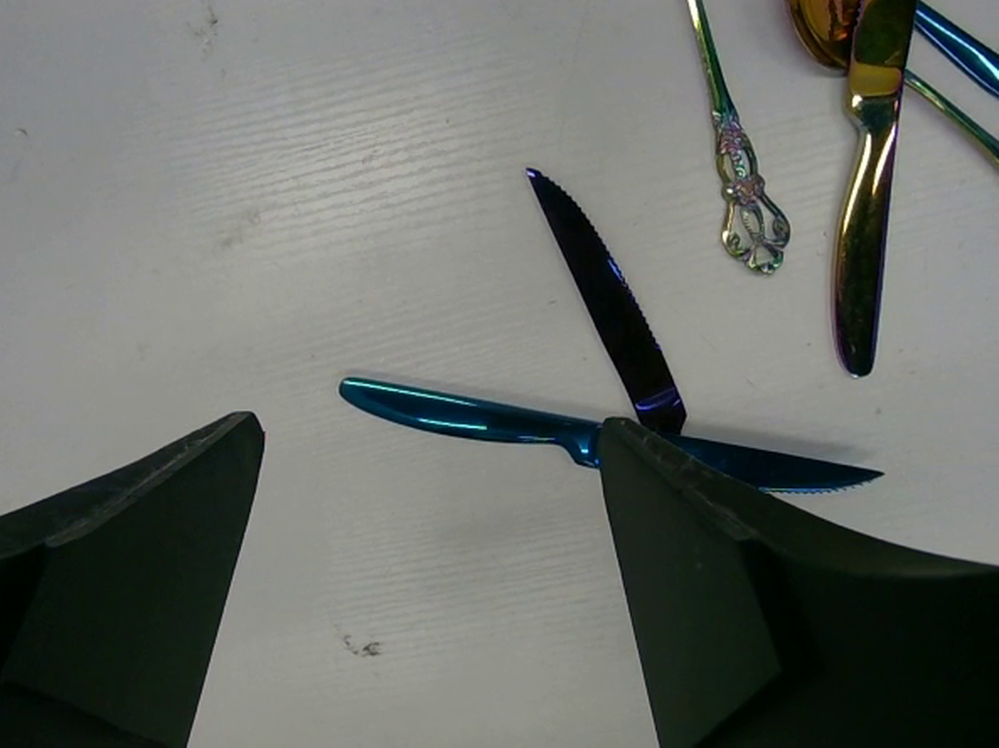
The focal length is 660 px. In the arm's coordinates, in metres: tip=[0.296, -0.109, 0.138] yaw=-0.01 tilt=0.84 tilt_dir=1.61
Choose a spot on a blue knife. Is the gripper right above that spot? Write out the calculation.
Blue knife: at (477, 415)
Going straight down, the gripper lands at: (456, 383)
Error right in the picture ≈ 0.008 m
Error up in the picture ≈ -0.013 m
Picture right, in the arm's axes = (cos(yaw), sin(yaw)) = (cos(-0.01), sin(-0.01)) = (1.000, -0.010)
Picture up, in the arm's axes = (-sin(yaw), cos(yaw)) = (0.010, 1.000)
Move = error right × picture right + error up × picture up = 0.008 × (1.000, -0.010) + (-0.013) × (0.010, 1.000) = (0.008, -0.013) m
Goal = tip + move = (0.296, -0.109) + (0.008, -0.013) = (0.304, -0.122) m
Length of the move = √(0.008² + (-0.013)²) = 0.015 m
Lined up (within 0.02 m)? 0.015 < 0.02, so yes
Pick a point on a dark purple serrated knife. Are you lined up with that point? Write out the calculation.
Dark purple serrated knife: at (603, 293)
Going straight down, the gripper lands at: (456, 383)
Error right in the picture ≈ 0.059 m
Error up in the picture ≈ 0.038 m
Picture right, in the arm's axes = (cos(yaw), sin(yaw)) = (cos(-0.01), sin(-0.01)) = (1.000, -0.010)
Picture up, in the arm's axes = (-sin(yaw), cos(yaw)) = (0.010, 1.000)
Move = error right × picture right + error up × picture up = 0.059 × (1.000, -0.010) + 0.038 × (0.010, 1.000) = (0.059, 0.037) m
Goal = tip + move = (0.296, -0.109) + (0.059, 0.037) = (0.355, -0.072) m
Length of the move = √(0.059² + 0.037²) = 0.070 m
Lined up (within 0.02 m)? 0.070 ≥ 0.02, so no
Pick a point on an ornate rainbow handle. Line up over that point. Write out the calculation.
Ornate rainbow handle: at (742, 192)
Going straight down, the gripper lands at: (456, 383)
Error right in the picture ≈ 0.111 m
Error up in the picture ≈ 0.077 m
Picture right, in the arm's axes = (cos(yaw), sin(yaw)) = (cos(-0.01), sin(-0.01)) = (1.000, -0.010)
Picture up, in the arm's axes = (-sin(yaw), cos(yaw)) = (0.010, 1.000)
Move = error right × picture right + error up × picture up = 0.111 × (1.000, -0.010) + 0.077 × (0.010, 1.000) = (0.112, 0.076) m
Goal = tip + move = (0.296, -0.109) + (0.112, 0.076) = (0.408, -0.033) m
Length of the move = √(0.112² + 0.076²) = 0.135 m
Lined up already (within 0.02 m)? 0.135 ≥ 0.02, so no
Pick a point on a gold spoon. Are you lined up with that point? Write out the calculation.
Gold spoon: at (821, 0)
Going straight down, the gripper lands at: (456, 383)
Error right in the picture ≈ 0.133 m
Error up in the picture ≈ 0.143 m
Picture right, in the arm's axes = (cos(yaw), sin(yaw)) = (cos(-0.01), sin(-0.01)) = (1.000, -0.010)
Picture up, in the arm's axes = (-sin(yaw), cos(yaw)) = (0.010, 1.000)
Move = error right × picture right + error up × picture up = 0.133 × (1.000, -0.010) + 0.143 × (0.010, 1.000) = (0.134, 0.142) m
Goal = tip + move = (0.296, -0.109) + (0.134, 0.142) = (0.430, 0.033) m
Length of the move = √(0.134² + 0.142²) = 0.195 m
Lined up (within 0.02 m)? 0.195 ≥ 0.02, so no
